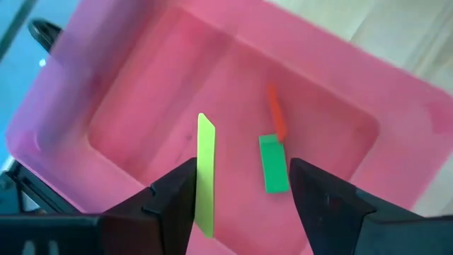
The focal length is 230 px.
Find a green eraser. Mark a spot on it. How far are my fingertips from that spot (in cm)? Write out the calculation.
Where the fingertips would meet: at (249, 169), depth ≈ 11.0 cm
Green eraser: at (272, 159), depth ≈ 19.7 cm
Forward = object depth − fingertip depth = 19.7 − 11.0 = 8.7 cm
Right of the fingertips ≈ 2.8 cm
Down from the fingertips ≈ 0.6 cm
Distance = √(forward² + right² + down²) = √(8.7² + 2.8² + 0.6²) = 9.2 cm
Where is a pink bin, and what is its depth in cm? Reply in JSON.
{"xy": [156, 61], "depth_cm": 22.6}
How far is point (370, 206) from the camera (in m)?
0.06
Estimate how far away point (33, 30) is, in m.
0.22
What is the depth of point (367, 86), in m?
0.17
